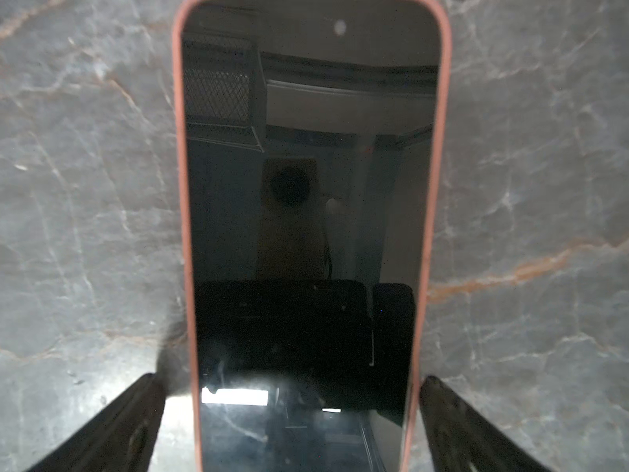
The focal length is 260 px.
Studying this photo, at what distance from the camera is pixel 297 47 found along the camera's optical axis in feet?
0.251

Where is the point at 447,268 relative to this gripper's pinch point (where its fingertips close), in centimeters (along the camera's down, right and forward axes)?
(-4.0, 5.3, 0.0)

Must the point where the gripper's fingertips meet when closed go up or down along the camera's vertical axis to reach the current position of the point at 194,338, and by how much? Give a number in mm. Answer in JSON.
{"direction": "up", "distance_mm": 18}

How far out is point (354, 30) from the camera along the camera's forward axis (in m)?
0.077

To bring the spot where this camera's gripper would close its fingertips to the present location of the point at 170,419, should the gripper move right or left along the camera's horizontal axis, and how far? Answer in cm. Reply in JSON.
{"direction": "left", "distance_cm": 3.9}

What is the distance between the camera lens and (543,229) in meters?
0.097

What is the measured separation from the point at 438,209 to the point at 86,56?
118 mm

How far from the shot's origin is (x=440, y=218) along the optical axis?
92 millimetres

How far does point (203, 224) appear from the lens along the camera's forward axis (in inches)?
3.22

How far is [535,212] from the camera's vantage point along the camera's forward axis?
96 mm

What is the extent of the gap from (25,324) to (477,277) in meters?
0.157

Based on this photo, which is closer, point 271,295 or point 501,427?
point 271,295

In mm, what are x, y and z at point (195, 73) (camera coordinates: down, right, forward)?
(-45, -35, 75)

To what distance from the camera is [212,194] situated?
8.1cm

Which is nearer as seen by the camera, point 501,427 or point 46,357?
point 46,357

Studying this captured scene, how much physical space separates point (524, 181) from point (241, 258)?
9.6cm

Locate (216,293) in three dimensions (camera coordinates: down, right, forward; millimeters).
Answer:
(18, -33, 85)

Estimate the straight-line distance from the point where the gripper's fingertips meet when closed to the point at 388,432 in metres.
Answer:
0.036

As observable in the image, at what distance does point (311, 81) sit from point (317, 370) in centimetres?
8.6

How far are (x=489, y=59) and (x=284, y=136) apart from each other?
0.067 meters

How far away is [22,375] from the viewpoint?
0.085 meters

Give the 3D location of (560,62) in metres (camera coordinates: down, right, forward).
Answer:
(-0.050, 0.076, 0.089)

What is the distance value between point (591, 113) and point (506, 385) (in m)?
0.092

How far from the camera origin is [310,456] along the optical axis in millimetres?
94
